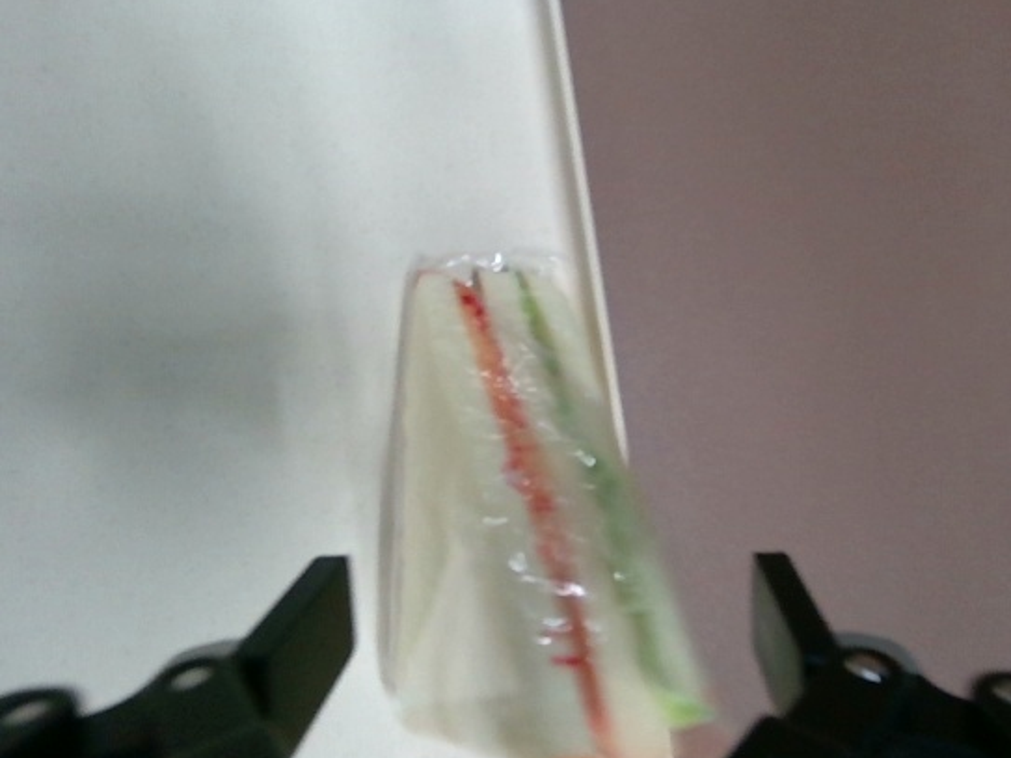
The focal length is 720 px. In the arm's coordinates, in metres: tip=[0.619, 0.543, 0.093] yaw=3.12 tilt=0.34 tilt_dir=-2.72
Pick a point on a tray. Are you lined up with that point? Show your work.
Tray: pixel (283, 84)
Where the gripper would land: (521, 516)
Offset right in the image ≈ -0.064 m
Offset up in the image ≈ 0.132 m
Image right, in the arm's axes = (cos(yaw), sin(yaw)) = (cos(3.12), sin(3.12)) = (-1.000, 0.022)
Image up, in the arm's axes = (-sin(yaw), cos(yaw)) = (-0.022, -1.000)
Move = offset right × image right + offset up × image up = -0.064 × (-1.000, 0.022) + 0.132 × (-0.022, -1.000) = (0.061, -0.133) m
Goal = tip + move = (0.619, 0.543) + (0.061, -0.133) = (0.680, 0.410) m
Length of the move = √(0.061² + (-0.133)²) = 0.146 m
Lined up (within 0.02 m)? 0.146 ≥ 0.02, so no
